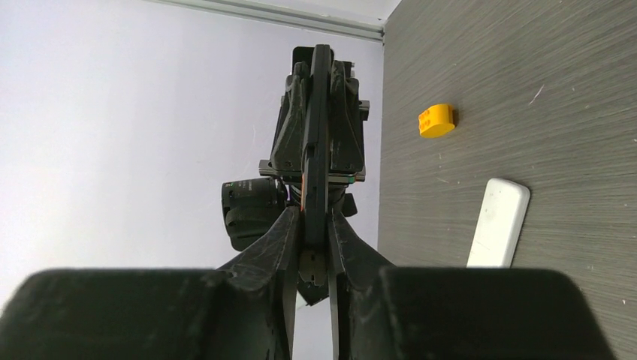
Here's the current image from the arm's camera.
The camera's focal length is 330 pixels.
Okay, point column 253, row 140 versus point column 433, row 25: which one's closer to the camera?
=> Point column 433, row 25 is closer to the camera.
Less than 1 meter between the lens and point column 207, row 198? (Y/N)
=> Y
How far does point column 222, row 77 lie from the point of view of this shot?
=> It's roughly 0.777 meters from the lens.
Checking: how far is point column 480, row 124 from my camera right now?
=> It's roughly 0.441 meters from the lens.
